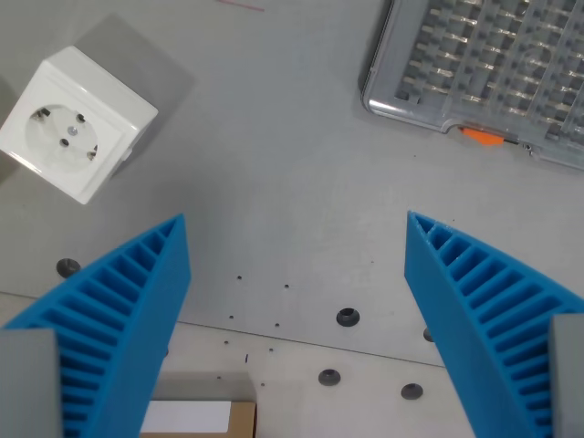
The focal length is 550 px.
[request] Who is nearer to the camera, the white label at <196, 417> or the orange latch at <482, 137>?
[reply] The orange latch.
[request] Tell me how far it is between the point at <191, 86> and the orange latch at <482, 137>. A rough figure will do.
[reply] 18 cm.
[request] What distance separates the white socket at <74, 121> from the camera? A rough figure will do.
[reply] 32 cm.
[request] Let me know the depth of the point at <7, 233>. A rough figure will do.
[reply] 39 cm.
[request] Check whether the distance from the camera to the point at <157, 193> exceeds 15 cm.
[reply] Yep.
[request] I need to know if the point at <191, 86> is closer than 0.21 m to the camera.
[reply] Nope.
